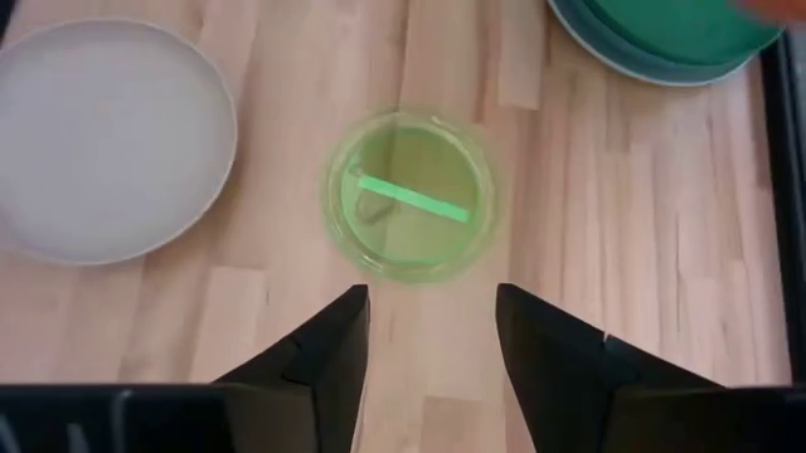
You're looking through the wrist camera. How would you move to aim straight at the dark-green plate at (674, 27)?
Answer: The end effector points straight at the dark-green plate at (674, 27) after shifting 23.4 cm right and 9.8 cm up.
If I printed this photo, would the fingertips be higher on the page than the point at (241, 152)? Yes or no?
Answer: No.
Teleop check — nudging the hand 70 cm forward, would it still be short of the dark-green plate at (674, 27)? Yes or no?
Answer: no
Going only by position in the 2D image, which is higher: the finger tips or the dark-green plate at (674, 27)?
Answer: The dark-green plate at (674, 27) is higher in the 2D image.
